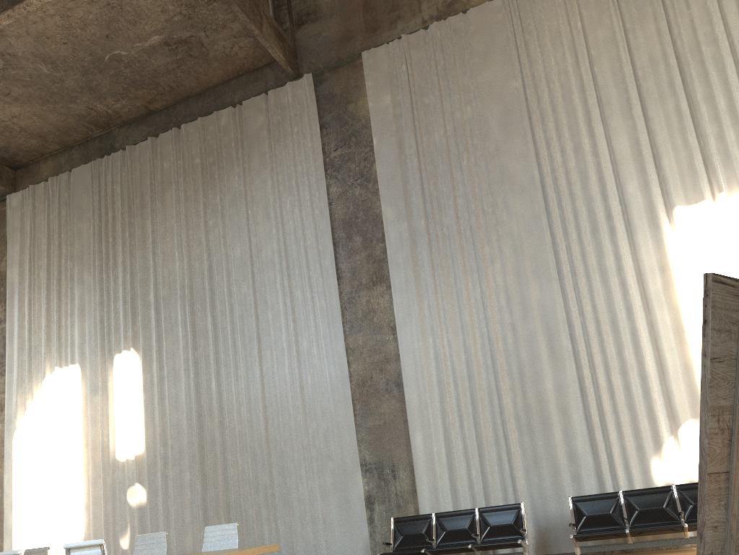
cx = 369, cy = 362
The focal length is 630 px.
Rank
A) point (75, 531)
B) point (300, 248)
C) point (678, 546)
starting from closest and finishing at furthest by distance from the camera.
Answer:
point (678, 546) < point (300, 248) < point (75, 531)

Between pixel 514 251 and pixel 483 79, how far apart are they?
293cm

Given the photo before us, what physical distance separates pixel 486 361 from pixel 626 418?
2.07m

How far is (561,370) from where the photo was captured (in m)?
8.90

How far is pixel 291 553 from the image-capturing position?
10103 mm

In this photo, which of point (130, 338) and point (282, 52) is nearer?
point (282, 52)

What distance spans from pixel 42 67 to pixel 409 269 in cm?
767

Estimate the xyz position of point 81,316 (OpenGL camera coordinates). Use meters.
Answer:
(-5.72, 0.92, -12.62)

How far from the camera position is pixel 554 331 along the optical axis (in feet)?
29.6

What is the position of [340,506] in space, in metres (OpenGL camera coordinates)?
(-0.46, -2.24, -9.90)

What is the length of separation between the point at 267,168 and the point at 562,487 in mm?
7405

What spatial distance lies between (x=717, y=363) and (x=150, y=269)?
11.7 metres

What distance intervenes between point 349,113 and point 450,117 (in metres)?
1.95

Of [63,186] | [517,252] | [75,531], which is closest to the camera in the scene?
[517,252]

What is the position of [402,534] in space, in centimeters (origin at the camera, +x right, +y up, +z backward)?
(45, -232, -861)

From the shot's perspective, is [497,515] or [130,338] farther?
[130,338]

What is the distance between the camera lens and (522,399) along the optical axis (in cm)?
907

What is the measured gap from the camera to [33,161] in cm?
1412

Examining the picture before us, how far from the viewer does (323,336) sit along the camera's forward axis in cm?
1044

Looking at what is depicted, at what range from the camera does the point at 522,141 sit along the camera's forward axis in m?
9.66

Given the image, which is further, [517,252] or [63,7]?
[63,7]

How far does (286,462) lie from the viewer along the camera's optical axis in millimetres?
10319

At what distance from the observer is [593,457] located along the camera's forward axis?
8.61 m
